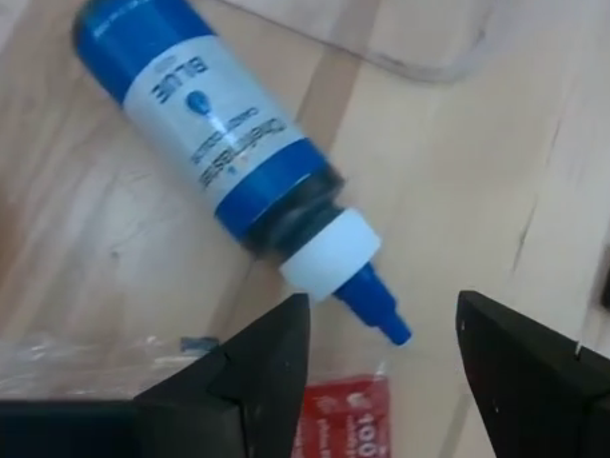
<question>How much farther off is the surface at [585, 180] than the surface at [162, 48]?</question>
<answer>5.1 centimetres</answer>
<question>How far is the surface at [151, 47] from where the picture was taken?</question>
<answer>11.5 centimetres</answer>
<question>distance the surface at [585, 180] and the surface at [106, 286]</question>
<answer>18.3 centimetres</answer>
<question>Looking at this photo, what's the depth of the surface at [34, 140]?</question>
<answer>14.4 centimetres</answer>
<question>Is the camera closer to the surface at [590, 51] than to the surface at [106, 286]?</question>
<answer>No</answer>
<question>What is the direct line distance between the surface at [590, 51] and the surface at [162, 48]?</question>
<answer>17.8 centimetres</answer>
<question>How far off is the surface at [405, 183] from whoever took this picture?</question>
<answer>15.7 centimetres</answer>
